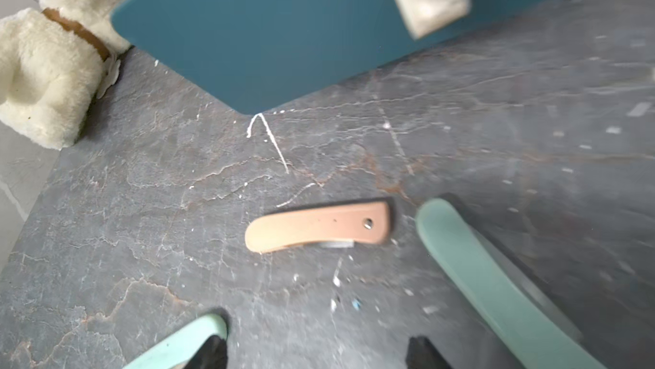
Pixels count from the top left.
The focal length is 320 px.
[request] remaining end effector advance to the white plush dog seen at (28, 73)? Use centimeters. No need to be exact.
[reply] 30
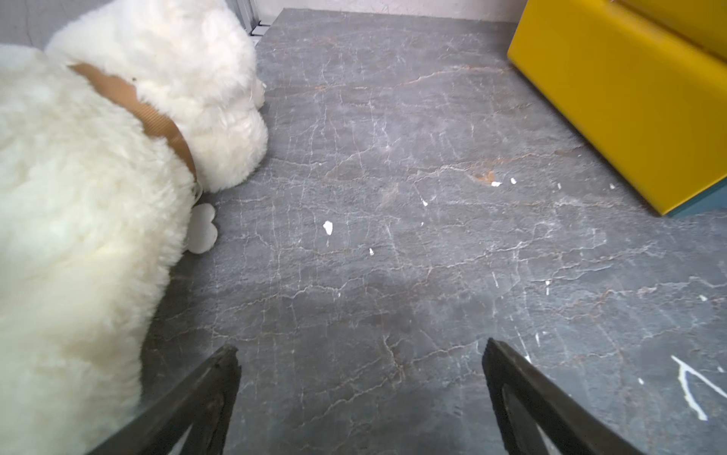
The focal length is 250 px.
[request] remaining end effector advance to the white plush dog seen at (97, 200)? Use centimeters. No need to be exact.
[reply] 3
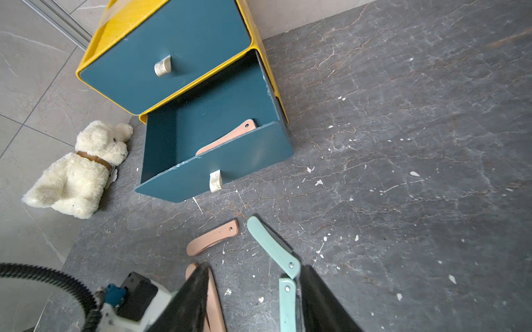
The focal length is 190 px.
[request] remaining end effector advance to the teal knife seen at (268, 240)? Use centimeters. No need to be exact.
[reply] 13
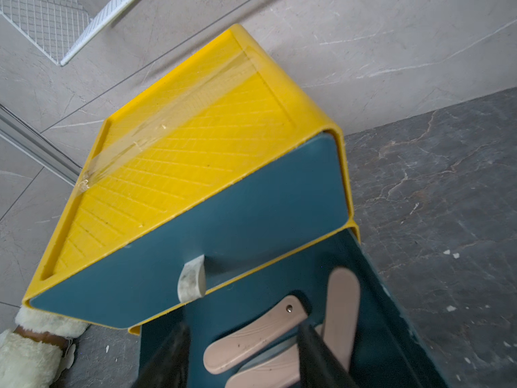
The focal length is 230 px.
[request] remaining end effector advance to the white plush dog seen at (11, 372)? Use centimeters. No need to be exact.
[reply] 12
